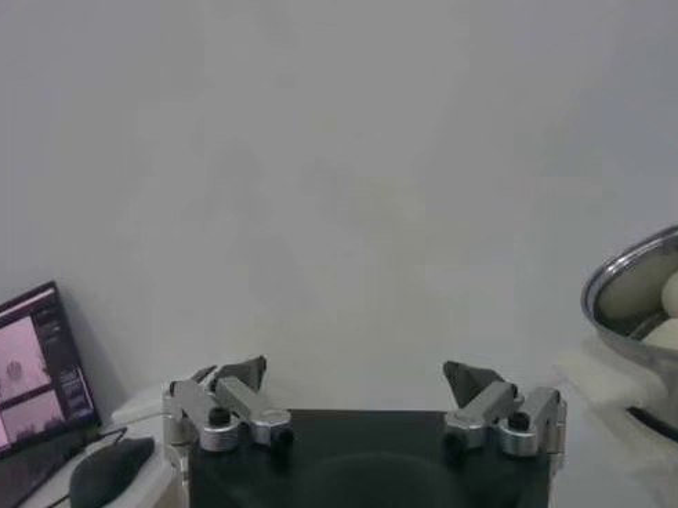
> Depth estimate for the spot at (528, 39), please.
575 mm.
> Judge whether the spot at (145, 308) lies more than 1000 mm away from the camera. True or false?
False.
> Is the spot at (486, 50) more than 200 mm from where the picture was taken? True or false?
True.
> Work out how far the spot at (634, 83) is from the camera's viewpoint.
565 mm.
